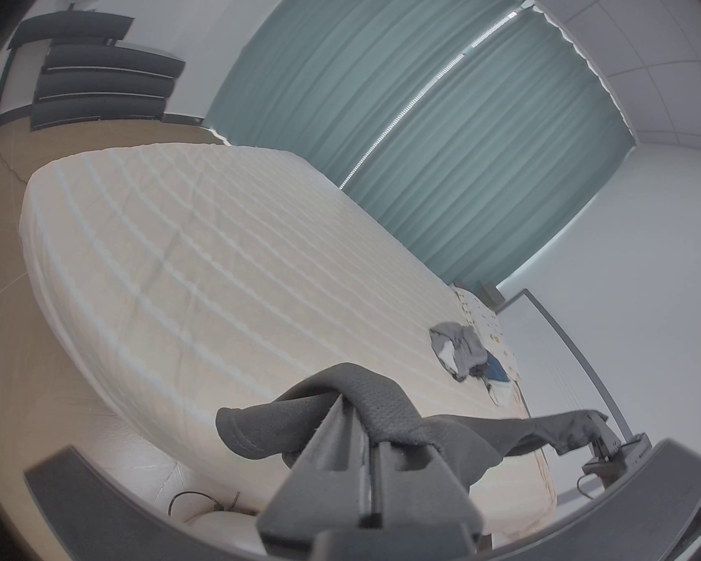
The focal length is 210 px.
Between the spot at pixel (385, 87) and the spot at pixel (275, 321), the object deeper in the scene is the spot at pixel (385, 87).
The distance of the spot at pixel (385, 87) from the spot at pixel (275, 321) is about 181 cm.
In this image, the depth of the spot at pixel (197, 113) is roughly 152 cm.
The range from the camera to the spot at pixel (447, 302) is 126 cm.
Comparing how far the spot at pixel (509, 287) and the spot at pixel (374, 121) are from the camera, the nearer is the spot at pixel (374, 121).
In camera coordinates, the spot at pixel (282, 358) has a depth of 35 cm.
